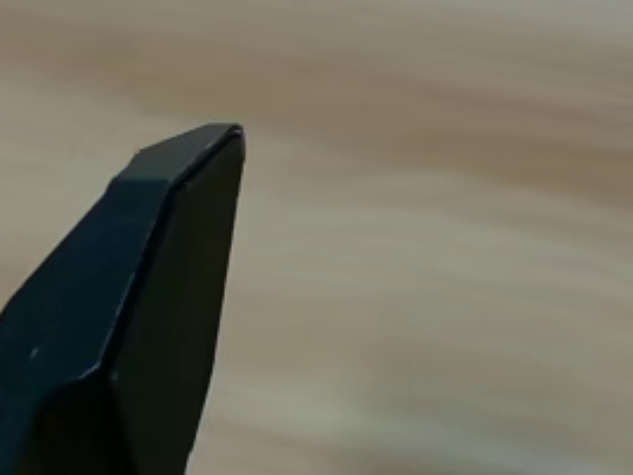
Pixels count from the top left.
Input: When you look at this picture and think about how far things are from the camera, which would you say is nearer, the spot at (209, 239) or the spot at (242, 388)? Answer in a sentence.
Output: Of the spot at (209, 239) and the spot at (242, 388), the camera is closer to the spot at (209, 239).
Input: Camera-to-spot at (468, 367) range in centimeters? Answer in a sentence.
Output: The distance between the camera and the spot at (468, 367) comes out to 22.4 centimeters.
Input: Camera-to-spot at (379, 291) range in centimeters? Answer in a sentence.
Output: The spot at (379, 291) has a depth from the camera of 23.9 centimeters.
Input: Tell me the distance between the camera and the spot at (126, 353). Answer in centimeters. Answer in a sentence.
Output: Seen from the camera, the spot at (126, 353) lies at a depth of 8.8 centimeters.
